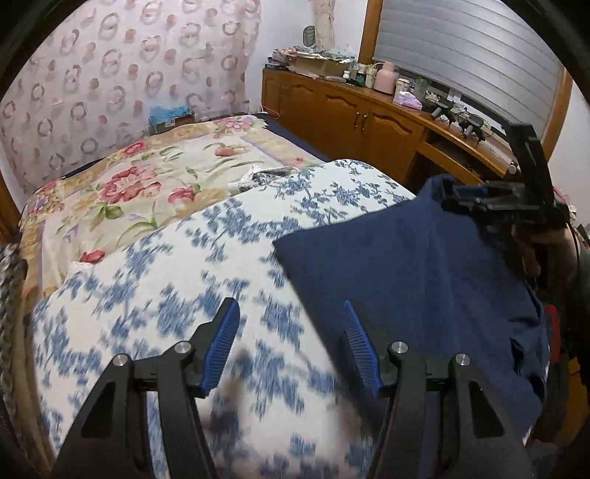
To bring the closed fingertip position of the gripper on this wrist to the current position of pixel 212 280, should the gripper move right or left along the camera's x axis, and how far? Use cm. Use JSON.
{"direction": "left", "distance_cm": 6.7}

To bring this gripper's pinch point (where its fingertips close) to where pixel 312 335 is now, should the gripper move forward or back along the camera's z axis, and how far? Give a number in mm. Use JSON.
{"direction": "forward", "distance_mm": 28}

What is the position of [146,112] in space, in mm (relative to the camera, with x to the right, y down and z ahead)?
(-1110, -1011, 1238)

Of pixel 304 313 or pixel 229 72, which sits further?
pixel 229 72

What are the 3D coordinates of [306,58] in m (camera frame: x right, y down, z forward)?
(0.095, -1.308, 1.184)

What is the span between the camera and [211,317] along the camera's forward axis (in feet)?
0.519

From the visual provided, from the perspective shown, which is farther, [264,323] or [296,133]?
[296,133]

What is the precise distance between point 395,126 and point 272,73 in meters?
1.208

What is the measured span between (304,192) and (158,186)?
645 mm

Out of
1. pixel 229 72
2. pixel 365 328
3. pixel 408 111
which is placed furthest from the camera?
pixel 229 72

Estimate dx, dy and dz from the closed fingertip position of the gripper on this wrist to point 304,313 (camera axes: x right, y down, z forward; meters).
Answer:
(0.009, 0.018, 0.039)

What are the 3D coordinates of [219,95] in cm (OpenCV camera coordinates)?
(-59.7, -122.6, 149.8)

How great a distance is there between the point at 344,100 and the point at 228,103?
3.315 feet

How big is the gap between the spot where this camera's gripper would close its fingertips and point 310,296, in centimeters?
4.5

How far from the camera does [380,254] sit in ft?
0.628

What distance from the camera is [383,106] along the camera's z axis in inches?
39.32

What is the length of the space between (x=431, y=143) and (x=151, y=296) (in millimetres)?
1270

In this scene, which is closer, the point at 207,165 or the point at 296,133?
the point at 207,165

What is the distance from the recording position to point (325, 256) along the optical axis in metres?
0.191

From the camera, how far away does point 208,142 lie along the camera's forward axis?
92.2 centimetres

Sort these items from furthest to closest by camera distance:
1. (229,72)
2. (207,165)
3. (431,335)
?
(229,72) → (207,165) → (431,335)

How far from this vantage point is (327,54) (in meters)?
1.108

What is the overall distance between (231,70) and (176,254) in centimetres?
190.2

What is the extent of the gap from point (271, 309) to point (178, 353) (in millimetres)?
105

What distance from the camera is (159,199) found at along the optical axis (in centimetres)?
62.8

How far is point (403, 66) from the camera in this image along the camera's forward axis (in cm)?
108.6

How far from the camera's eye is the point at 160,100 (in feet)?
4.090
